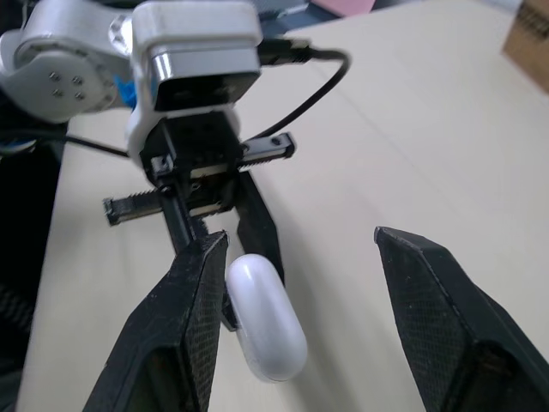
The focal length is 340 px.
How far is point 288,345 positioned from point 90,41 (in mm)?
184

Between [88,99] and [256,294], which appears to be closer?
[256,294]

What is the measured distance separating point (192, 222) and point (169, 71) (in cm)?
6.9

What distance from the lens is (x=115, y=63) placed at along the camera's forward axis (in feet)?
0.614

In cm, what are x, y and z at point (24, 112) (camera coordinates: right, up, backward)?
(-15.5, 6.0, -20.7)

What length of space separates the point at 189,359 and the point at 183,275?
0.018m

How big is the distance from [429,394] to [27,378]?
0.926 ft

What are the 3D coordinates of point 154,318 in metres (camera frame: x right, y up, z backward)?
(-0.022, -0.021, -0.063)

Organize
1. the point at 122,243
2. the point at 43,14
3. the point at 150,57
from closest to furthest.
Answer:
the point at 150,57 < the point at 43,14 < the point at 122,243

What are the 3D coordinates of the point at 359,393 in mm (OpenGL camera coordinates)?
(55, -118, -213)

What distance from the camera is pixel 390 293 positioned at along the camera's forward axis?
0.309 feet

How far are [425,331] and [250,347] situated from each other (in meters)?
0.059

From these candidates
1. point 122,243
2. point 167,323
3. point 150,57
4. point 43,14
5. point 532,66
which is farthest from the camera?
point 532,66

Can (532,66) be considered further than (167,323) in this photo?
Yes

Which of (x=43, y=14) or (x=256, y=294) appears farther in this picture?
(x=43, y=14)

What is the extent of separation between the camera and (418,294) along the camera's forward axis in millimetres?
75

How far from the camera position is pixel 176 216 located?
0.503 ft

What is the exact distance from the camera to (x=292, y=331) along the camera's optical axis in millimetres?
112

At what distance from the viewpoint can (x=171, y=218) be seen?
153 mm

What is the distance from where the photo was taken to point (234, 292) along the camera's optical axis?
12.3 centimetres

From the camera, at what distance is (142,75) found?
128mm

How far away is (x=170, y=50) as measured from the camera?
11.3 centimetres
